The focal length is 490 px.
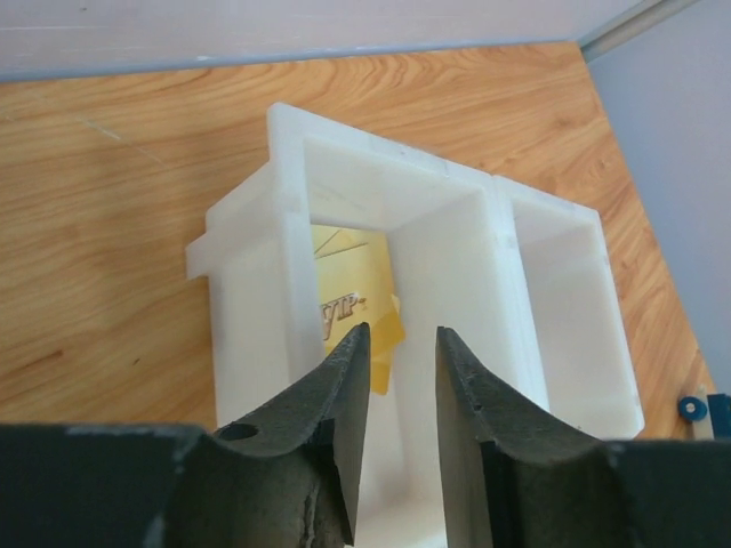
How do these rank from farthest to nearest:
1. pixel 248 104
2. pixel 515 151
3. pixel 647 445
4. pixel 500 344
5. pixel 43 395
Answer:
pixel 515 151 → pixel 248 104 → pixel 500 344 → pixel 43 395 → pixel 647 445

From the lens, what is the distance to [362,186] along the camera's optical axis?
0.703ft

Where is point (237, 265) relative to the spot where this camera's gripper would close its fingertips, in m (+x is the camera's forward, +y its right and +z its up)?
(0.032, -0.057, 0.022)

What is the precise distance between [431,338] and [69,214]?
0.16 meters

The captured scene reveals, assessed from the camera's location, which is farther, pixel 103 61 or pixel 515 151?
pixel 515 151

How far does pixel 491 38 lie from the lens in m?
0.43

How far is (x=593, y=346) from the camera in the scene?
301 mm

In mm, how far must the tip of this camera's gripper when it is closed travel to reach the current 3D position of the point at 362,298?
95

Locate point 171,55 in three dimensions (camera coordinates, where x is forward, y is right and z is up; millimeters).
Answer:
(225, -85, 96)

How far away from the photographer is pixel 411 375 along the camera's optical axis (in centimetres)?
25.5

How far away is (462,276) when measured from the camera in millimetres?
234

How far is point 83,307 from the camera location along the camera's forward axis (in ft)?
0.60

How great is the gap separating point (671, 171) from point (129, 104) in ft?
2.18

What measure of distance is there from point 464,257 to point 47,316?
0.548 ft

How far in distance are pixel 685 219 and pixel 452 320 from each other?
57.3cm

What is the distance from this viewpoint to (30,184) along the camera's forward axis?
183 mm

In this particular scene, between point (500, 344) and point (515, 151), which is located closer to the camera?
point (500, 344)

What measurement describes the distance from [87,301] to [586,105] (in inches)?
22.43

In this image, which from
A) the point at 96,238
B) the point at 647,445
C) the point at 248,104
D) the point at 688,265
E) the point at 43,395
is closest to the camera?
the point at 647,445

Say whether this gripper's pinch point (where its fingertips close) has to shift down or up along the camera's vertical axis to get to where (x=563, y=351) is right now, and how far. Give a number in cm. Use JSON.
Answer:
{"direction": "down", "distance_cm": 3.2}

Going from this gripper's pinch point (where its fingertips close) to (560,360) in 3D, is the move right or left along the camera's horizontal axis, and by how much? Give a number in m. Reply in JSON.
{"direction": "right", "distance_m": 0.118}

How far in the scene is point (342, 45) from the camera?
0.977ft

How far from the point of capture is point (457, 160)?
1.180 feet

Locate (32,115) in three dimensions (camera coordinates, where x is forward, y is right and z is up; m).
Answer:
(0.189, -0.120, 0.057)

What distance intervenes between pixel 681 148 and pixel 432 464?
0.59 meters

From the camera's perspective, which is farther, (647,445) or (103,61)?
(103,61)

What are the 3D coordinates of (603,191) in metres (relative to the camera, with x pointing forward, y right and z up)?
(0.543, 0.273, 0.095)
